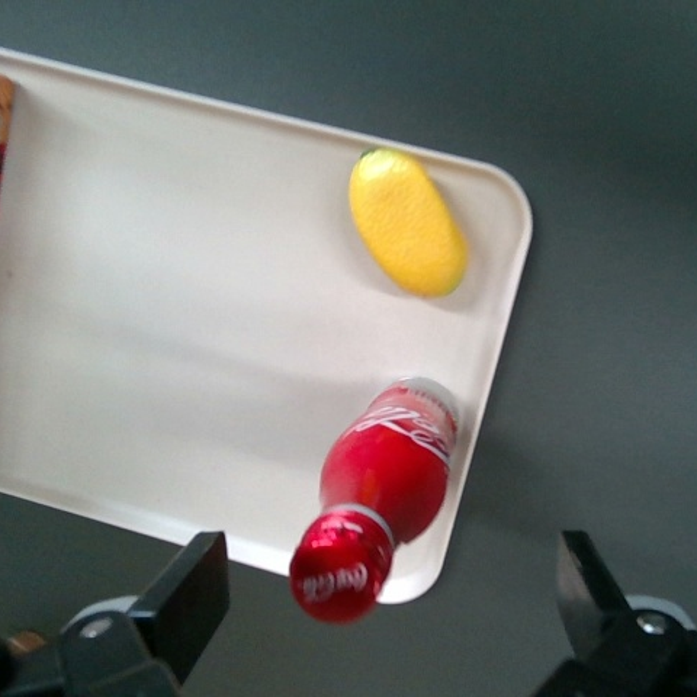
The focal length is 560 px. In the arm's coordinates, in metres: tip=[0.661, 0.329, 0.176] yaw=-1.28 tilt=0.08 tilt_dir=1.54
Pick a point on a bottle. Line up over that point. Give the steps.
Bottle: pixel (384, 488)
Spot straight below the gripper: (410, 467)
Error right in the picture ≈ -0.008 m
Error up in the picture ≈ -0.004 m
Picture right, in the arm's axes = (cos(yaw), sin(yaw)) = (cos(-1.28), sin(-1.28)) = (0.287, -0.958)
Picture up, in the arm's axes = (-sin(yaw), cos(yaw)) = (0.958, 0.287)
Move = error right × picture right + error up × picture up = -0.008 × (0.287, -0.958) + (-0.004) × (0.958, 0.287) = (-0.006, 0.007) m
Goal = tip + move = (0.661, 0.329) + (-0.006, 0.007) = (0.655, 0.336) m
Length of the move = √((-0.006)² + 0.007²) = 0.009 m
Lined up before moving (within 0.02 m)? 0.009 < 0.02, so yes
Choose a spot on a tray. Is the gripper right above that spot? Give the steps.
Tray: pixel (167, 334)
Spot straight below the gripper: (410, 467)
Error right in the picture ≈ -0.165 m
Error up in the picture ≈ 0.045 m
Picture right, in the arm's axes = (cos(yaw), sin(yaw)) = (cos(-1.28), sin(-1.28)) = (0.287, -0.958)
Picture up, in the arm's axes = (-sin(yaw), cos(yaw)) = (0.958, 0.287)
Move = error right × picture right + error up × picture up = -0.165 × (0.287, -0.958) + 0.045 × (0.958, 0.287) = (-0.004, 0.171) m
Goal = tip + move = (0.661, 0.329) + (-0.004, 0.171) = (0.657, 0.500) m
Length of the move = √((-0.004)² + 0.171²) = 0.171 m
Lined up (within 0.02 m)? 0.171 ≥ 0.02, so no
